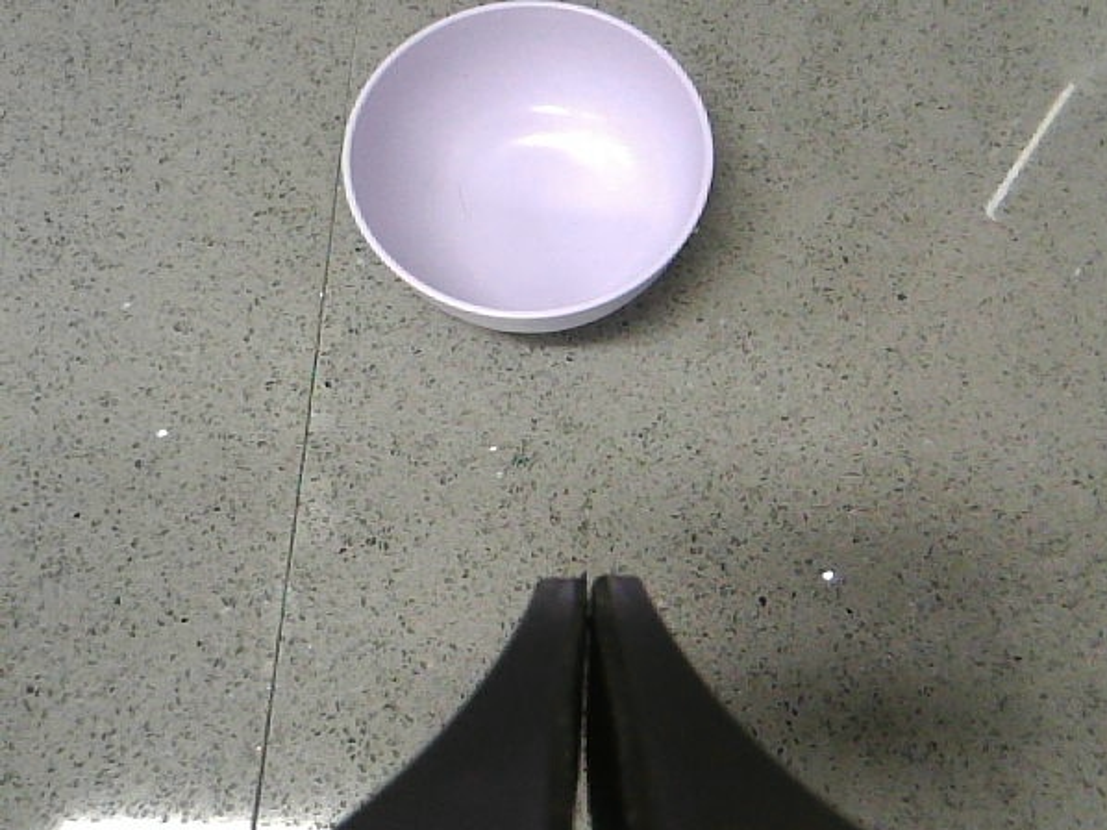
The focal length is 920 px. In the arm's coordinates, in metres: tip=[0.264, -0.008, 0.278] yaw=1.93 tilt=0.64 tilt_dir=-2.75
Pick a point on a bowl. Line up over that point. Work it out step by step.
Bowl: at (528, 165)
Where the gripper would land: (592, 662)
Offset right in the image ≈ -0.030 m
Offset up in the image ≈ 0.198 m
Image right, in the arm's axes = (cos(yaw), sin(yaw)) = (cos(1.93), sin(1.93)) = (-0.352, 0.936)
Image up, in the arm's axes = (-sin(yaw), cos(yaw)) = (-0.936, -0.352)
Move = offset right × image right + offset up × image up = -0.030 × (-0.352, 0.936) + 0.198 × (-0.936, -0.352) = (-0.175, -0.098) m
Goal = tip + move = (0.264, -0.008) + (-0.175, -0.098) = (0.089, -0.106) m
Distance to move = √((-0.175)² + (-0.098)²) = 0.201 m
Lined up before moving (within 0.02 m)? 0.201 ≥ 0.02, so no
